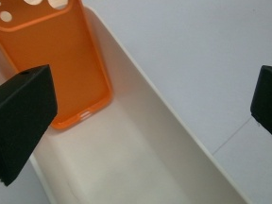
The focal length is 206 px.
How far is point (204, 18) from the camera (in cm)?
33.8
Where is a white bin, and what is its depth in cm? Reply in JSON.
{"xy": [139, 166], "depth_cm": 21.3}
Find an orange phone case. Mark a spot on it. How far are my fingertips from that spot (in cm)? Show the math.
Where the fingertips would meet: pixel (149, 81), depth ≈ 10.8 cm
Orange phone case: pixel (54, 48), depth ≈ 18.5 cm
Forward = object depth - fingertip depth = 18.5 - 10.8 = 7.7 cm
Right of the fingertips ≈ -8.3 cm
Down from the fingertips ≈ -3.4 cm
Straight-line distance = √(forward² + right² + down²) = √(7.7² + (-8.3)² + (-3.4)²) = 11.8 cm
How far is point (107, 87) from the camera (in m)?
0.233
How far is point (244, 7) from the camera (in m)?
0.365
